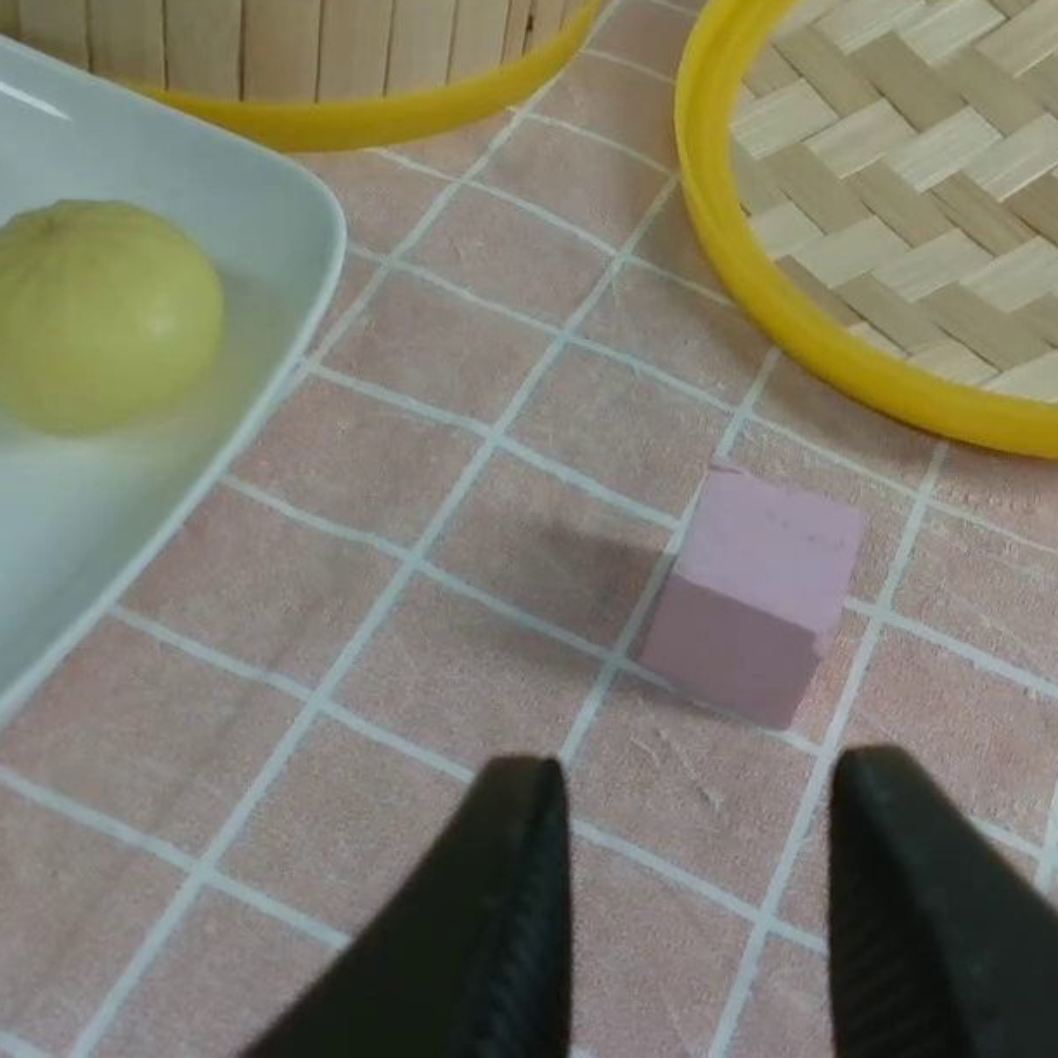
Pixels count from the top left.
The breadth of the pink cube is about 3.4 cm.
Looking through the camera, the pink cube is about 30.4 cm away.
